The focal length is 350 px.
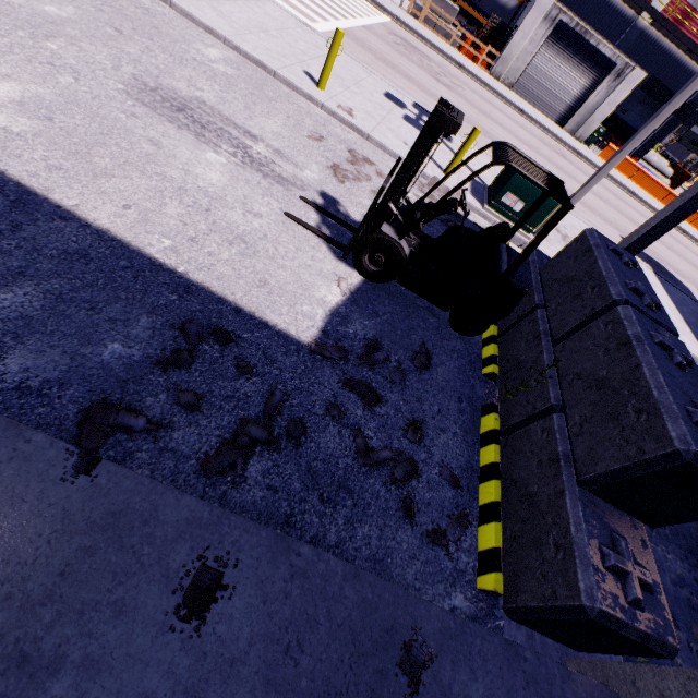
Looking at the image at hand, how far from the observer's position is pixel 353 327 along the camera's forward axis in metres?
4.53

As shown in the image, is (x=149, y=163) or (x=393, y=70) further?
(x=393, y=70)

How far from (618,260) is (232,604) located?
19.5 ft

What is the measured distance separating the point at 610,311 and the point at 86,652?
534cm

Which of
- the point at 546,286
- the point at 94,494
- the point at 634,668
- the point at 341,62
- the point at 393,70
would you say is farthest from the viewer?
the point at 393,70

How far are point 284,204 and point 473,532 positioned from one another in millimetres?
5053

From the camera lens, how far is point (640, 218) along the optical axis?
2097 centimetres

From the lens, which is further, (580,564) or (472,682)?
(580,564)

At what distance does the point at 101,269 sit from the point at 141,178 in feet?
5.44

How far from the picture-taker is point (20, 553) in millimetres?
2043

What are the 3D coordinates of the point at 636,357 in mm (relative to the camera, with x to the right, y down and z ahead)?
(2816, 80, 3420)

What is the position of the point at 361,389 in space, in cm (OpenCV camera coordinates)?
(14, 47, 401)

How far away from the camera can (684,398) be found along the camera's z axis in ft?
10.2

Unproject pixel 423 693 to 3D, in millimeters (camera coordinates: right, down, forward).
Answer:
(493, 2270, 2303)

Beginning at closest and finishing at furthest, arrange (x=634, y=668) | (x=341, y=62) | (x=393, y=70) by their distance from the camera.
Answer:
(x=634, y=668), (x=341, y=62), (x=393, y=70)

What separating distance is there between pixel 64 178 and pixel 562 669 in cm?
666

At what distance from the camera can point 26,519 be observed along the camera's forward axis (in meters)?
2.14

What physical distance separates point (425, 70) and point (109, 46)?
54.5 ft

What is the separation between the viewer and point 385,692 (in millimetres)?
2217

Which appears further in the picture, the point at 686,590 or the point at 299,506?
the point at 686,590

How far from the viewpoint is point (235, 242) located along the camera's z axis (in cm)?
445

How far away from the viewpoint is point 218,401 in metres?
3.20

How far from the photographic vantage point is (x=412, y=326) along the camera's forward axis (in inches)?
200
